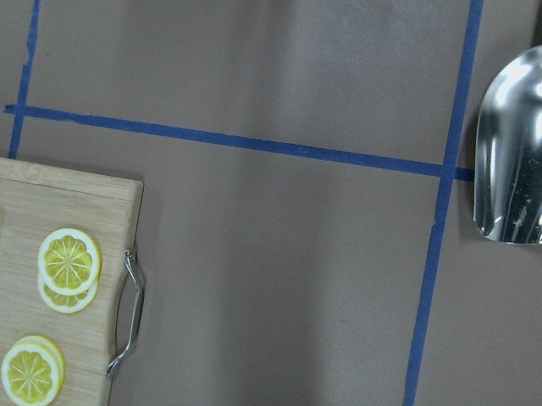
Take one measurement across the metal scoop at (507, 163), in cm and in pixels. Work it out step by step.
True span ≈ 13.3 cm
Opposite edges: (507, 65), (507, 242)
Span in pixels = 242 - 65 = 177 px
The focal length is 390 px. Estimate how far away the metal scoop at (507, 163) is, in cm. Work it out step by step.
Depth = focal length · true span / span in pixels = 390 · 13.3 / 177 = 29.3 cm
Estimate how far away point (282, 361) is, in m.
0.342
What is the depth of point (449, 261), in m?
0.323
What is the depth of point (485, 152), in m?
0.300
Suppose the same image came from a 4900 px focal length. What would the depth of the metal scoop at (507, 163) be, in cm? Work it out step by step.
Depth = focal length · true span / span in pixels = 4900 · 13.3 / 177 = 368.2 cm
